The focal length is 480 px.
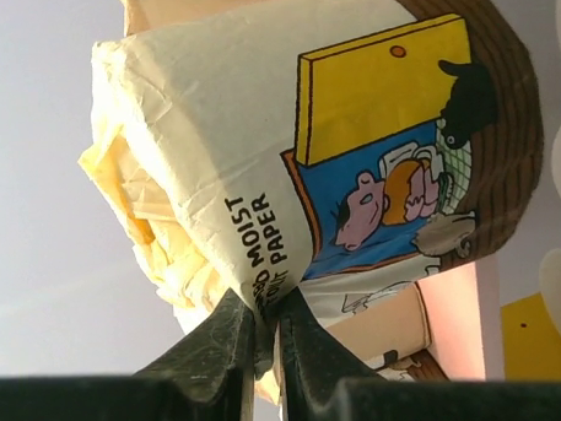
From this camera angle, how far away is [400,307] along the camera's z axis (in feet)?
1.056

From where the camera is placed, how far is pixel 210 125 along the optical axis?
0.111 meters

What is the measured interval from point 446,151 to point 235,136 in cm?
5.8

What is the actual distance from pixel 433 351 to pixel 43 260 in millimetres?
408

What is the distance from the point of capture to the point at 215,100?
0.113 meters

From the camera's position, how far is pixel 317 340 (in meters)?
0.094

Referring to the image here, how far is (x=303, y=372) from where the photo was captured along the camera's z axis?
7.7 cm

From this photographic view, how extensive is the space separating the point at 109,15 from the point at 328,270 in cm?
42.2

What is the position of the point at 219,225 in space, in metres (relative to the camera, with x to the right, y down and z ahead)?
(-0.014, 0.003, 0.109)

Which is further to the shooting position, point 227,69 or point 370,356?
point 370,356

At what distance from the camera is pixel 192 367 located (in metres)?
0.079

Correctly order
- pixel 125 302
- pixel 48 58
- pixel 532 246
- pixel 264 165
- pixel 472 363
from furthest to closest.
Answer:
pixel 532 246 > pixel 125 302 > pixel 48 58 > pixel 472 363 > pixel 264 165

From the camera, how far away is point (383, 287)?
14.6 cm

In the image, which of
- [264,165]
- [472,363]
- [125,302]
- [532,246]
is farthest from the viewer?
[532,246]

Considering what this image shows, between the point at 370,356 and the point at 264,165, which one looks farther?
the point at 370,356

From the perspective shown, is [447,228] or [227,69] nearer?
[227,69]

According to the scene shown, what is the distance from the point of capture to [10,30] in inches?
17.54

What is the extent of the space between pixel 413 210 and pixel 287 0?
2.61 inches

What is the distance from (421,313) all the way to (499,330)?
0.077 meters

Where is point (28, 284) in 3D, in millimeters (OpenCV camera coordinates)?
(-275, 80, 517)

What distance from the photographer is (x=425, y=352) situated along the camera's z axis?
1.129ft

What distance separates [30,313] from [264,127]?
0.514 metres

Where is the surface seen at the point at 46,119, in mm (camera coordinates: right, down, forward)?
(-232, -90, 474)
